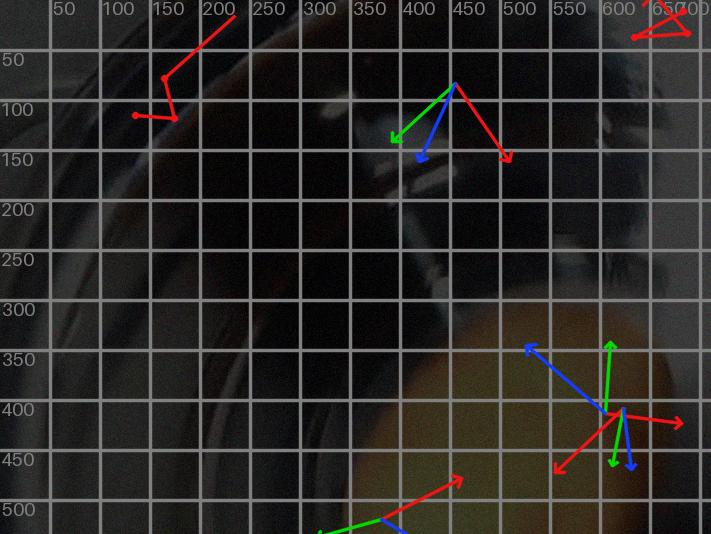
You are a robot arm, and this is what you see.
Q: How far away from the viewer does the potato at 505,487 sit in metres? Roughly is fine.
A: Maybe 0.23m.
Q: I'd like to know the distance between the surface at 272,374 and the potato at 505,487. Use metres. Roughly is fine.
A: Close to 0.09m.
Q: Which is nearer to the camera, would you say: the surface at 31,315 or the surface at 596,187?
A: The surface at 31,315 is closer.
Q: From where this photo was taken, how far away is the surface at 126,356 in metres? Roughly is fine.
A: About 0.26m.
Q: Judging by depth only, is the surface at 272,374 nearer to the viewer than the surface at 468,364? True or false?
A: False
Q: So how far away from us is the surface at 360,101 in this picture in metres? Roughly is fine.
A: Looks like 0.28m.
